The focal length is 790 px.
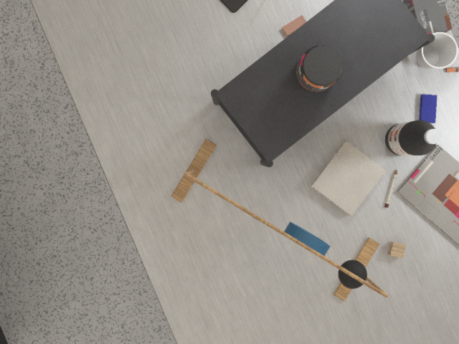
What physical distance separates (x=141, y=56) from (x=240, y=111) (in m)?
0.37

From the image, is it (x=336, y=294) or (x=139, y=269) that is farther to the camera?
(x=139, y=269)

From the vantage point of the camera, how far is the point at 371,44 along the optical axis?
5.289ft

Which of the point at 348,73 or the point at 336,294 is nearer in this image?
the point at 348,73

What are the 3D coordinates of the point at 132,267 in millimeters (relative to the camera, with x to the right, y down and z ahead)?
(-332, 327, 2690)

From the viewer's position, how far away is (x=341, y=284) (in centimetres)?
186.5

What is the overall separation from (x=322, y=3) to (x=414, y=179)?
46.9 centimetres

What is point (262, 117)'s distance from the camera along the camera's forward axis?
5.298ft

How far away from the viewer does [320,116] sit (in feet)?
5.30

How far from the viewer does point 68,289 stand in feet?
8.83

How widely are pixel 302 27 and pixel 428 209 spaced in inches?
22.01

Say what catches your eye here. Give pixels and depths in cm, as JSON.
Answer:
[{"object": "bottle", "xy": [412, 138], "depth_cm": 165.2}]

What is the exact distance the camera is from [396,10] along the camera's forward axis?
161.1 cm

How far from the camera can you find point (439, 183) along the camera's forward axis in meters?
1.86

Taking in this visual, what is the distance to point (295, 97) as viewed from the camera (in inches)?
63.55

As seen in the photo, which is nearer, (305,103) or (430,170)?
(305,103)

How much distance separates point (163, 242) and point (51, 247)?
933 millimetres

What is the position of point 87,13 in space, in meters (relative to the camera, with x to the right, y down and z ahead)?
(-0.335, -0.376, 1.863)
